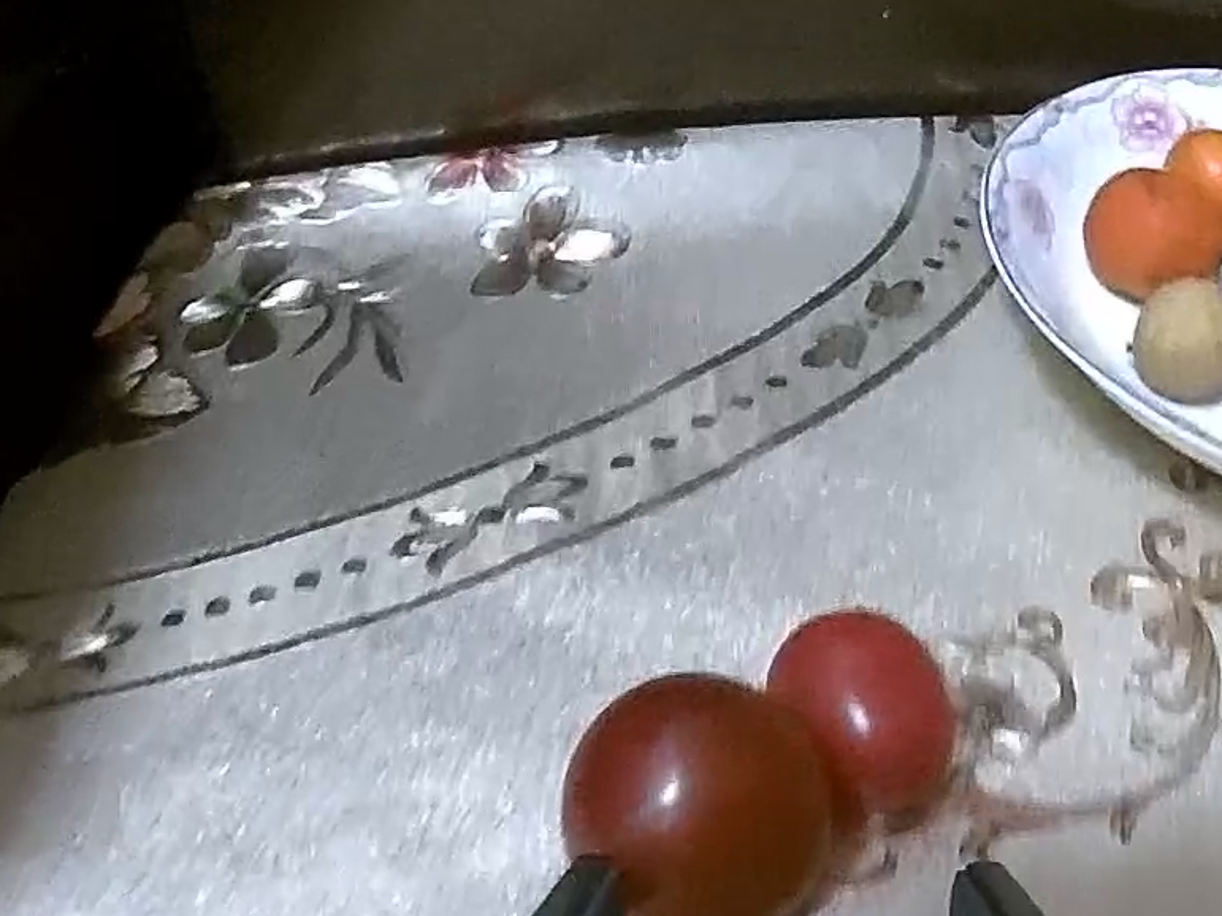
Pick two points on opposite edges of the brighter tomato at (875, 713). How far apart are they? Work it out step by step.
Actual span ≈ 3.7 cm
Edge pixels: (814, 619), (937, 807)
Span in pixels = √((937 - 814)² + (807 - 619)²) = 225 px
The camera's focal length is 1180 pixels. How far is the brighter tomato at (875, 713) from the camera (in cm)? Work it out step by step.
Depth = focal length · actual span / span in pixels = 1180 · 3.7 / 225 = 19.4 cm
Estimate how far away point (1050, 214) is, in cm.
27.8
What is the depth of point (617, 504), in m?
0.244
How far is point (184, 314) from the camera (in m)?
0.289
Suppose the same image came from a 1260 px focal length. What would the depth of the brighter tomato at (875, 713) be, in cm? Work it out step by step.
Depth = focal length · actual span / span in pixels = 1260 · 3.7 / 225 = 20.7 cm
